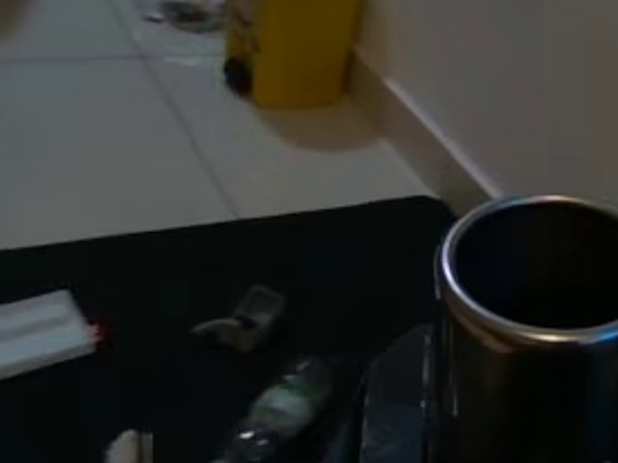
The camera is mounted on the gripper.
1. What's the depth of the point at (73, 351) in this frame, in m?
0.910 metres
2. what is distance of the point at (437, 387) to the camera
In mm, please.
79 millimetres
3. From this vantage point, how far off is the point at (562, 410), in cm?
6.7 centimetres
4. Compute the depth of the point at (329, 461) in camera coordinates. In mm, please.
77 millimetres
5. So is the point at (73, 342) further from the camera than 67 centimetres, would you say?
yes
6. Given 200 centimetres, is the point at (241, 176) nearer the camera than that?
yes
